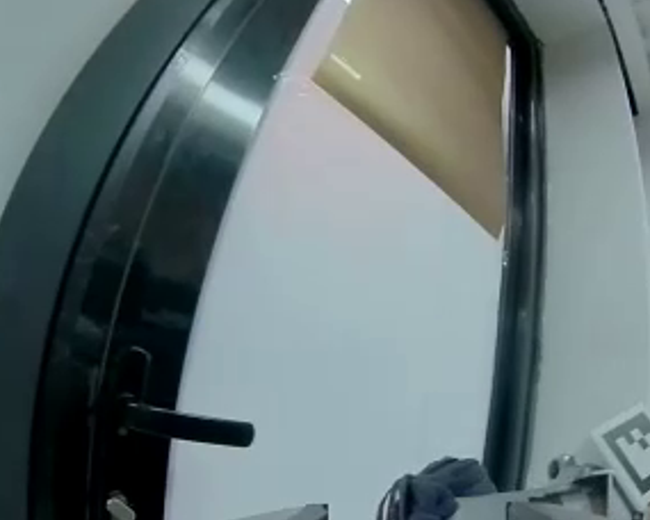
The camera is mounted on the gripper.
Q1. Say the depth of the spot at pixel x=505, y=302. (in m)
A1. 0.724

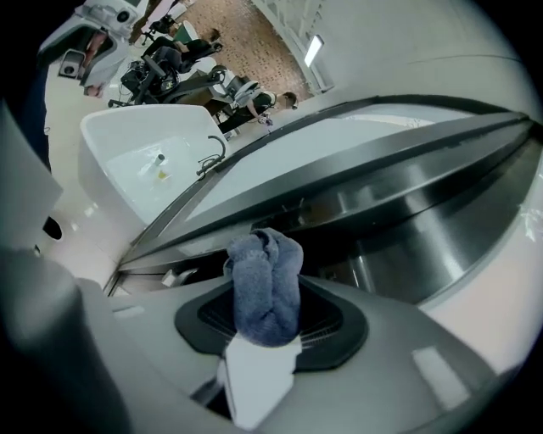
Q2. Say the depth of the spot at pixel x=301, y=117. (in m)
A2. 2.117

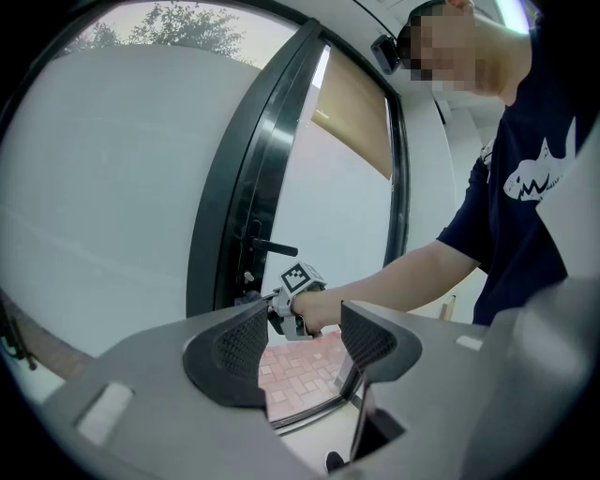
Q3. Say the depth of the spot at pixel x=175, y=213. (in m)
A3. 0.253

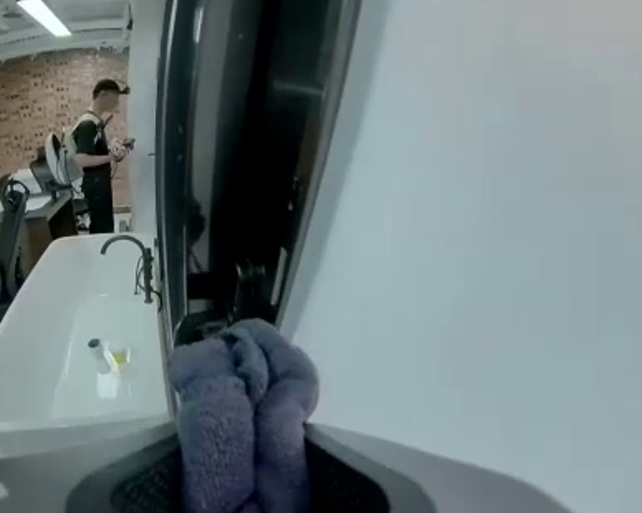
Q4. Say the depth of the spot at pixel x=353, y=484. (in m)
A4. 0.056

